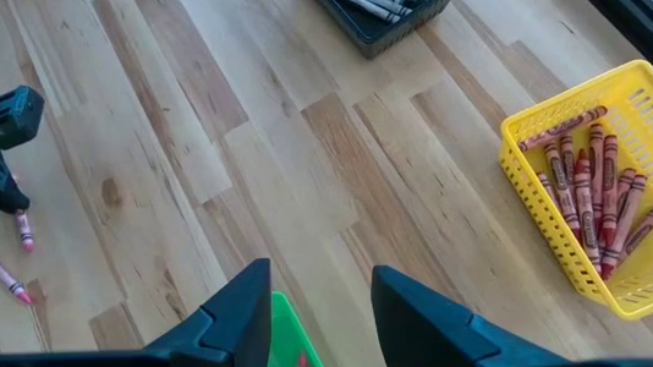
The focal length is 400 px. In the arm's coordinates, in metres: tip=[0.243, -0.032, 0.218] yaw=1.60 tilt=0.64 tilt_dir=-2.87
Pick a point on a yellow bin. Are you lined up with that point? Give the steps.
Yellow bin: at (631, 88)
Where the gripper would land if it went straight down: (358, 304)
Offset right in the image: about 0.207 m
Offset up in the image: about 0.152 m
Image right, in the arm's axes = (cos(yaw), sin(yaw)) = (cos(1.60), sin(1.60)) = (-0.029, 1.000)
Image up, in the arm's axes = (-sin(yaw), cos(yaw)) = (-1.000, -0.029)
Move = offset right * image right + offset up * image up = 0.207 * (-0.029, 1.000) + 0.152 * (-1.000, -0.029) = (-0.158, 0.203) m
New position = tip + move = (0.243, -0.032) + (-0.158, 0.203) = (0.085, 0.171) m
Distance to move = sqrt((-0.158)^2 + 0.203^2) = 0.257 m
Lined up (within 0.02 m)? 0.257 >= 0.02, so no
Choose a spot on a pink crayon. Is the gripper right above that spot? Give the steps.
Pink crayon: at (14, 285)
Where the gripper would land if it went straight down: (358, 304)
Offset right in the image: about -0.323 m
Offset up in the image: about 0.016 m
Image right, in the arm's axes = (cos(yaw), sin(yaw)) = (cos(1.60), sin(1.60)) = (-0.029, 1.000)
Image up, in the arm's axes = (-sin(yaw), cos(yaw)) = (-1.000, -0.029)
Move = offset right * image right + offset up * image up = -0.323 * (-0.029, 1.000) + 0.016 * (-1.000, -0.029) = (-0.007, -0.323) m
New position = tip + move = (0.243, -0.032) + (-0.007, -0.323) = (0.236, -0.355) m
Distance to move = sqrt((-0.007)^2 + (-0.323)^2) = 0.323 m
Lined up (within 0.02 m)? 0.323 >= 0.02, so no
